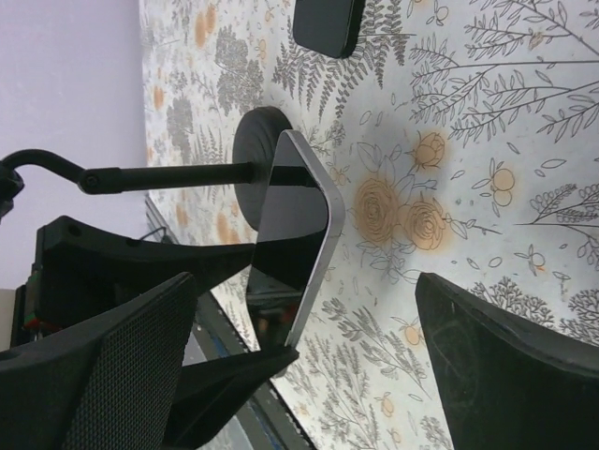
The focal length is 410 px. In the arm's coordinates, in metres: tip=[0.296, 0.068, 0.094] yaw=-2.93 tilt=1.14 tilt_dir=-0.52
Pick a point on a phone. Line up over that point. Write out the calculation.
Phone: at (327, 22)
Going straight down, the gripper lands at: (469, 245)
Offset right in the image ≈ -0.114 m
Offset up in the image ≈ 0.124 m
Image right, in the arm's axes = (cos(yaw), sin(yaw)) = (cos(-2.93), sin(-2.93)) = (-0.978, -0.210)
Image up, in the arm's axes = (-sin(yaw), cos(yaw)) = (0.210, -0.978)
Move = offset right * image right + offset up * image up = -0.114 * (-0.978, -0.210) + 0.124 * (0.210, -0.978) = (0.138, -0.097) m
Goal = tip + move = (0.296, 0.068) + (0.138, -0.097) = (0.434, -0.029) m
Length of the move = sqrt(0.138^2 + (-0.097)^2) = 0.169 m
Lined up already (within 0.02 m)? 0.169 >= 0.02, so no
